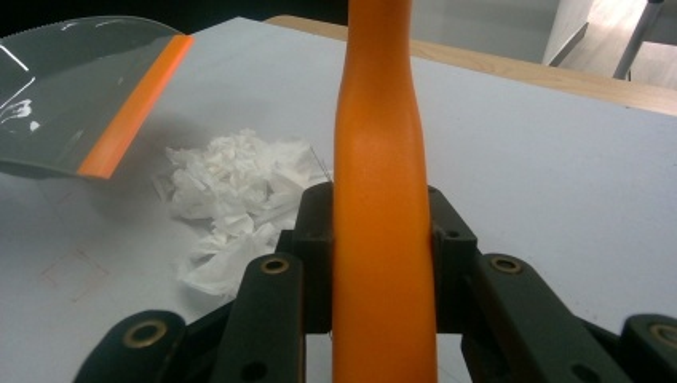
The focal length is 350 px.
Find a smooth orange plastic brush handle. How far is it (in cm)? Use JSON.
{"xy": [384, 291], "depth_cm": 7.5}
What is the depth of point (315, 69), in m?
0.425
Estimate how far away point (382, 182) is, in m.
0.085
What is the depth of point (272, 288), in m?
0.066
